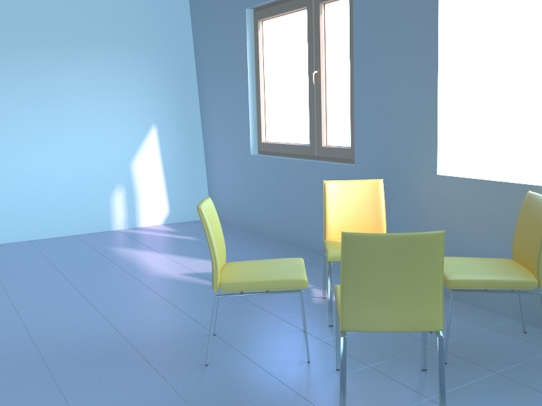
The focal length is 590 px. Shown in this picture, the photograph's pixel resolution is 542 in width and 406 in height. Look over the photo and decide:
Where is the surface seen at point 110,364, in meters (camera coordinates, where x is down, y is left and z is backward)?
(0.72, 0.71, -2.69)

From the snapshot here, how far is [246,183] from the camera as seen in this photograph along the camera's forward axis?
5437 millimetres

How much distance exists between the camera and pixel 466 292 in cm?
251

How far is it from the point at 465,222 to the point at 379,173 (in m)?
0.75

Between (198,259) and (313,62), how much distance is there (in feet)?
5.63

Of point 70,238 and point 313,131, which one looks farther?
point 70,238

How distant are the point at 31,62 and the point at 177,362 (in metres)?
3.72

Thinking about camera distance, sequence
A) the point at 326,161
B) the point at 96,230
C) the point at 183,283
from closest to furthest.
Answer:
the point at 183,283 < the point at 326,161 < the point at 96,230

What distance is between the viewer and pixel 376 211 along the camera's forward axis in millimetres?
3360

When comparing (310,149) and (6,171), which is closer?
(310,149)

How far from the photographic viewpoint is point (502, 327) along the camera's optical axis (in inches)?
116

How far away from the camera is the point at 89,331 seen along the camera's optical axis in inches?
123

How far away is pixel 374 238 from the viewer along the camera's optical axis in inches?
77.5

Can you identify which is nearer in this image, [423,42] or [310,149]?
[423,42]

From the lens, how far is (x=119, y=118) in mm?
5724

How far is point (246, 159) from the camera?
5.39 metres

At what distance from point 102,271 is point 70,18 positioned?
8.51 feet

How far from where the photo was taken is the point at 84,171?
5557 mm

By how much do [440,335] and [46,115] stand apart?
441cm

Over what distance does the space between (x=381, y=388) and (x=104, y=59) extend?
4.40 m

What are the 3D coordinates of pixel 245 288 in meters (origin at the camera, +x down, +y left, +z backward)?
(0.37, 0.11, -2.59)

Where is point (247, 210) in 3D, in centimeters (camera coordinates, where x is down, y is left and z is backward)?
(7, 21, -547)

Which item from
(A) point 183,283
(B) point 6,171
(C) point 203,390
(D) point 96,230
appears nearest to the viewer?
(C) point 203,390
